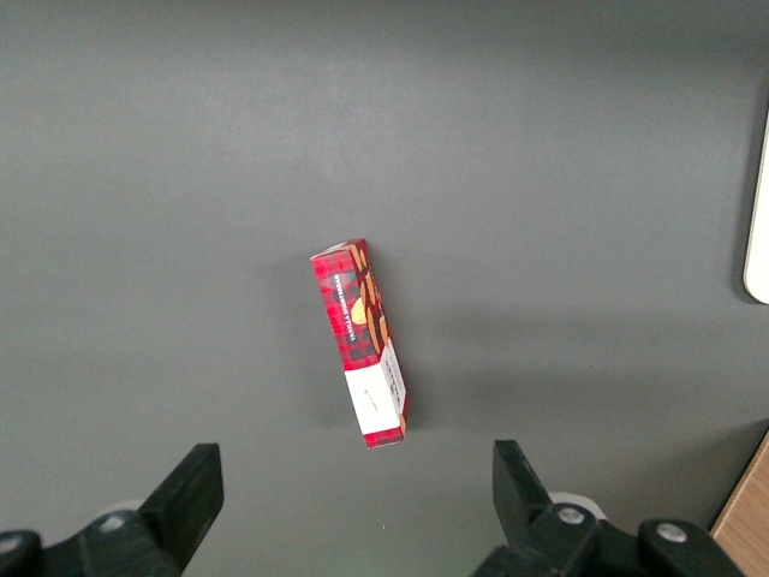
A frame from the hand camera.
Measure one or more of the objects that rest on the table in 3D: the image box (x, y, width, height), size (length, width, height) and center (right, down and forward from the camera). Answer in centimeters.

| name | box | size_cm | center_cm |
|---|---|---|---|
| red plaid cookie box | [311, 238, 98, 209] | [21.3, 4.9, 10.2] | [-1.9, 5.2, 52.4] |

